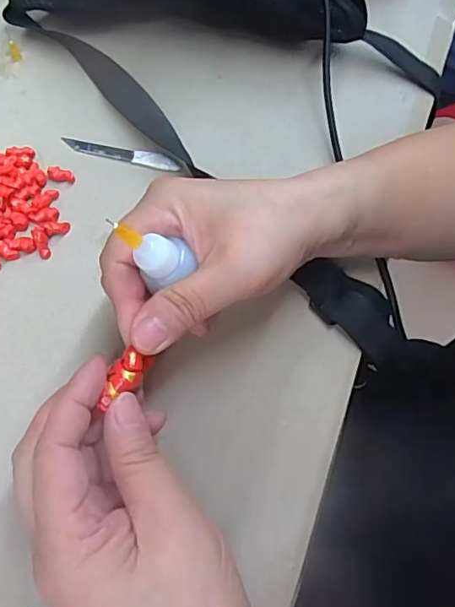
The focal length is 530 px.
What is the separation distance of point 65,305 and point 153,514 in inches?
5.14

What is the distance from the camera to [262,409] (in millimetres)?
293

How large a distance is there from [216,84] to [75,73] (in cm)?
10.8

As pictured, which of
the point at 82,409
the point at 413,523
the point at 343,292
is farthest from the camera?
the point at 343,292

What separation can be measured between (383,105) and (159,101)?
0.583 ft

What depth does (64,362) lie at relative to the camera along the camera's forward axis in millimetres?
276

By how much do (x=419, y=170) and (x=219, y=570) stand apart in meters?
0.219

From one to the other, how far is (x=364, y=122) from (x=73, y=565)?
0.354 metres

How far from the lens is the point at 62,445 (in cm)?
20.3

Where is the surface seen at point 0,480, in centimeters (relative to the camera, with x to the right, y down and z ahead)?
(-10.6, 7.9, 24.8)

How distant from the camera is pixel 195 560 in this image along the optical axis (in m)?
0.202

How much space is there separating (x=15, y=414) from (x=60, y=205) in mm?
128

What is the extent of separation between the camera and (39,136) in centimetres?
33.9

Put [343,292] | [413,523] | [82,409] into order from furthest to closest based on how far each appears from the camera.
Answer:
[343,292] > [413,523] > [82,409]

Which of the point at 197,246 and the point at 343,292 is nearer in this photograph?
the point at 197,246

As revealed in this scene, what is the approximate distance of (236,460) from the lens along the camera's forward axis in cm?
28.0

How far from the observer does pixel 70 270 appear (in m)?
0.302

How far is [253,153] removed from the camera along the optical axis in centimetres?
36.2

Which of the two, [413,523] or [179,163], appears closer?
[413,523]

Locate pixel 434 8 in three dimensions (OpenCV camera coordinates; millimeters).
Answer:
(188, -273, 481)

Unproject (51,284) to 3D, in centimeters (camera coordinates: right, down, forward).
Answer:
(-10.2, -1.2, 29.6)

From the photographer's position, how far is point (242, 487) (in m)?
0.277
